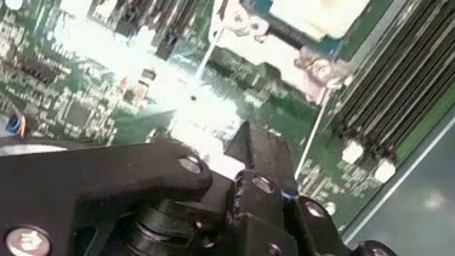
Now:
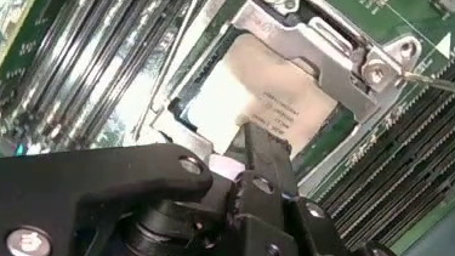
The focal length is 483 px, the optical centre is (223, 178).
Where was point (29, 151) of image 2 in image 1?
[140, 31]
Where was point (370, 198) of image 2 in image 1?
[420, 53]
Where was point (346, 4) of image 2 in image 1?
out of view
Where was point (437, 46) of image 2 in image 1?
out of view
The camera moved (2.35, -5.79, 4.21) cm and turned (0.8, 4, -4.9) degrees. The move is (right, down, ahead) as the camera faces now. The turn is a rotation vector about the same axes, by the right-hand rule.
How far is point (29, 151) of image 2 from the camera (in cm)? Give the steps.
Same point in image 1: (140, 31)
Lens distortion: small
Without the rotation = (140, 31) rotated by (-0.8, -4, 4.9) degrees = (118, 28)
Parallax in y = 28 - 151 = -123 px
Pixels from centre = 28 - 178 = -150 px
Depth = (focal length * move down - pixels from centre * move ahead) / parallax = (483 * (-5.79) - (-150) * 4.21) / (-123) = (-2796.57 - (-631.5)) / (-123) = -2165.07 / (-123) = 17.6 cm
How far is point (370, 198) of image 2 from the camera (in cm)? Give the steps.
Same point in image 1: (420, 53)
Lens distortion: small
Without the rotation = (420, 53) rotated by (-0.8, -4, 4.9) degrees = (390, 79)
Parallax in y = 79 - 198 = -119 px
Pixels from centre = 79 - 178 = -99 px
Depth = (focal length * move down - pixels from centre * move ahead) / parallax = (483 * (-5.79) - (-99) * 4.21) / (-119) = (-2796.57 - (-416.79)) / (-119) = -2379.78 / (-119) = 20.0 cm
